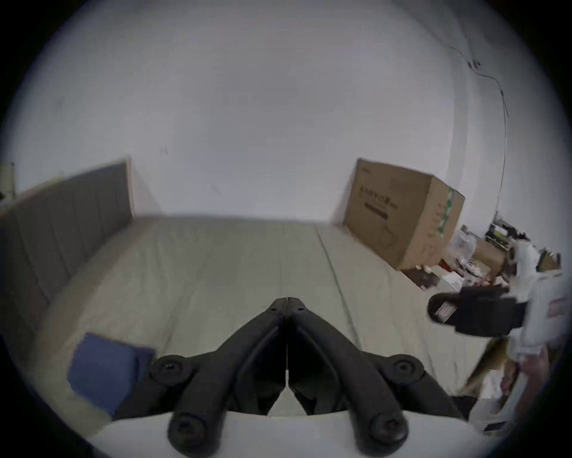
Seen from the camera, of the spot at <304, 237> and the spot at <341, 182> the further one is the spot at <341, 182>.
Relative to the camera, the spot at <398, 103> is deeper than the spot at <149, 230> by 7 in.
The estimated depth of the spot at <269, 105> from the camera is 32 in.
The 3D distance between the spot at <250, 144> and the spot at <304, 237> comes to 24 in.
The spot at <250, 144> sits 35 in from the camera.
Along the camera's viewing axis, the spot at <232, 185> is 38 in out.
